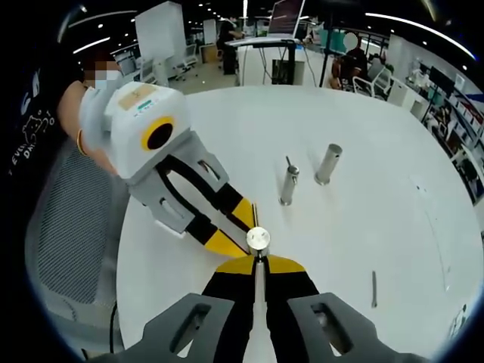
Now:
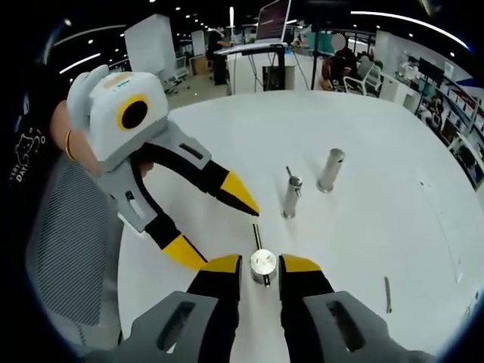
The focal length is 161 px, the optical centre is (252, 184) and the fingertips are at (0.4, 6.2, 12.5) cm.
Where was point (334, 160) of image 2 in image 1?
[331, 155]
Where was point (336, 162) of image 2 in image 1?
[334, 157]
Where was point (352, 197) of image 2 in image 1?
[347, 192]
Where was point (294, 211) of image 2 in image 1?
[291, 199]
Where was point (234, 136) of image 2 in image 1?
[240, 126]
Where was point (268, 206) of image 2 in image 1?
[267, 193]
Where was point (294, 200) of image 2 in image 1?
[291, 188]
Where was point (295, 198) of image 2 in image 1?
[292, 186]
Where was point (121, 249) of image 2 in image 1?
[123, 228]
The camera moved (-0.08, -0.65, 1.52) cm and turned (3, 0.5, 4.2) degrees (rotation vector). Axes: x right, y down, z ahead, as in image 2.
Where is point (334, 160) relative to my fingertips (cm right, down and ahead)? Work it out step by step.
In image 1: (331, 155)
Lens distortion: small
Without the rotation = (331, 155) rotated by (-3, -0.5, -4.2) degrees = (327, 158)
Parallax in x = 327 − 334 = -7 px, too small to triangulate
Depth by eye ≈ 17.4 cm
Right of the camera ≈ 9.9 cm
Down from the camera ≈ -2.9 cm
Offset = (right, down, depth) − fingertips = (9.9, -2.9, 17.4) − (0.4, 6.2, 12.5) = (9.5, -9.1, 4.9) cm
Between the fingers? no
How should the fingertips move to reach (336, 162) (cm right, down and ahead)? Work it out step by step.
In image 1: (334, 157)
Lens distortion: small
Without the rotation = (334, 157) rotated by (-3, -0.5, -4.2) degrees = (330, 160)
Parallax in x = 330 − 336 = -6 px, too small to triangulate
Depth by eye ≈ 17.3 cm
Right of the camera ≈ 10.2 cm
Down from the camera ≈ -2.6 cm
Offset = (right, down, depth) − fingertips = (10.2, -2.6, 17.3) − (0.4, 6.2, 12.5) = (9.8, -8.8, 4.8) cm
Between the fingers? no
